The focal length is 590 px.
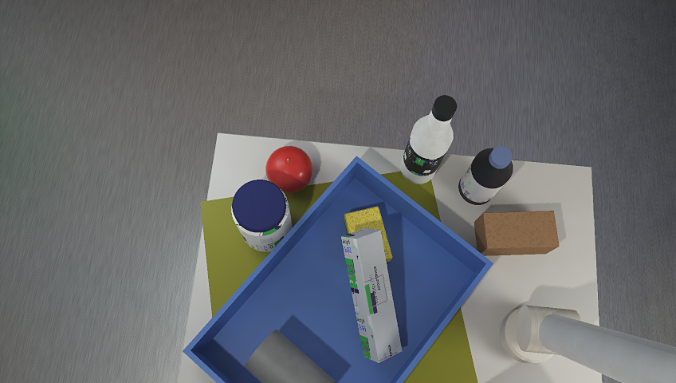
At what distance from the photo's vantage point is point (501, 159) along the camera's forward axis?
83.9cm

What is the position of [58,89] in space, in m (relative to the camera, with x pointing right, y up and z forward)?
(-0.896, 0.326, 1.889)

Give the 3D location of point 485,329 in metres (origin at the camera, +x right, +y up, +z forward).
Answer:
(0.226, -0.213, 0.908)

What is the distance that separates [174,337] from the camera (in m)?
1.66

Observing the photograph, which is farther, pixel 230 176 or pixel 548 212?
pixel 230 176

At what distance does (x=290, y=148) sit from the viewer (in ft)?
3.04

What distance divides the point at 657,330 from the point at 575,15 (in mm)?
1062

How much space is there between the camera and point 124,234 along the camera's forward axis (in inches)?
68.90

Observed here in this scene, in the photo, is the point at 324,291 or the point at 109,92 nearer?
the point at 324,291

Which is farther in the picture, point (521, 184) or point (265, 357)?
point (521, 184)

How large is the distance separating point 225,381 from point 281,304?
0.14 metres

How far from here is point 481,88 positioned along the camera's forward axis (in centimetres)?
192.9

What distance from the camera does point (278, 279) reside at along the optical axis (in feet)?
3.02

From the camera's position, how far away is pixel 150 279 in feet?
5.61

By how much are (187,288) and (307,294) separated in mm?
889

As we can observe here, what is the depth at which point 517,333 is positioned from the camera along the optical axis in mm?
839

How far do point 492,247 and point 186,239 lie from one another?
1.10 m

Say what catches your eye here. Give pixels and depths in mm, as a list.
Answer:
- jar (261, 214): 819 mm
- bottle (429, 142): 831 mm
- box (516, 233): 897 mm
